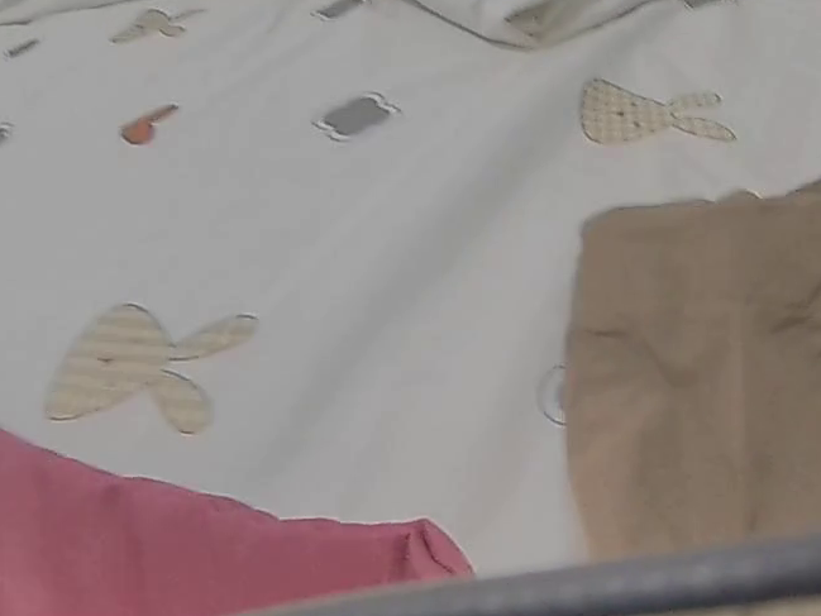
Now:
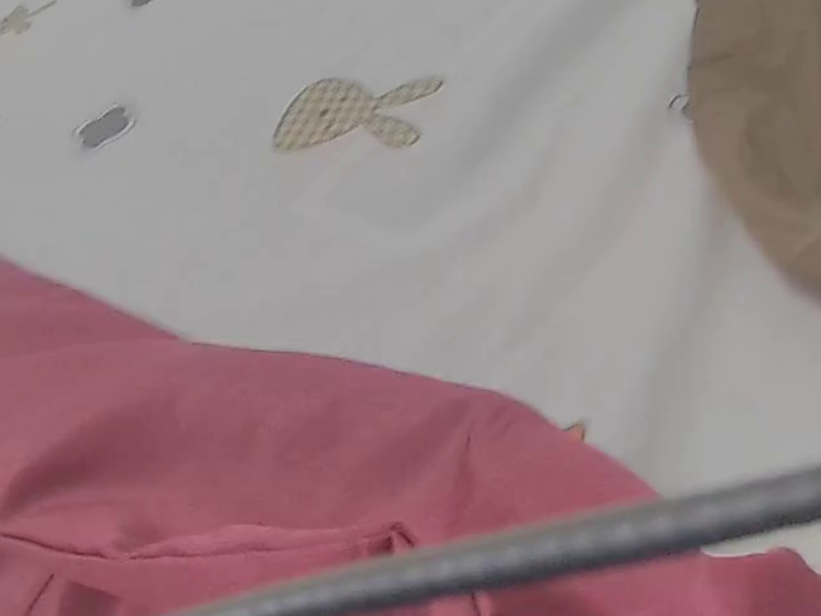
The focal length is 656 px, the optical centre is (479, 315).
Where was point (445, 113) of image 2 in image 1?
[252, 377]
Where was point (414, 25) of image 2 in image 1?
[242, 229]
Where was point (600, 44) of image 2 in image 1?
[462, 275]
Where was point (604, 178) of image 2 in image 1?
[437, 512]
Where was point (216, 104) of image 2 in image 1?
[5, 323]
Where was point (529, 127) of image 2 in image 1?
[350, 413]
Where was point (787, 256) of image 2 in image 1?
out of view
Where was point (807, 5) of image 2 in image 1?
[732, 281]
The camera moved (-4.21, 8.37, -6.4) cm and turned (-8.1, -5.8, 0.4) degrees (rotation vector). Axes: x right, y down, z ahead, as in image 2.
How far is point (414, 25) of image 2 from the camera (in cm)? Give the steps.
Match in image 1: (242, 229)
Lens distortion: too large to triangulate
Depth ~ 35.1 cm
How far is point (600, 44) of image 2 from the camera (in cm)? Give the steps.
Match in image 1: (462, 275)
Lens distortion: too large to triangulate
Depth ~ 31.1 cm
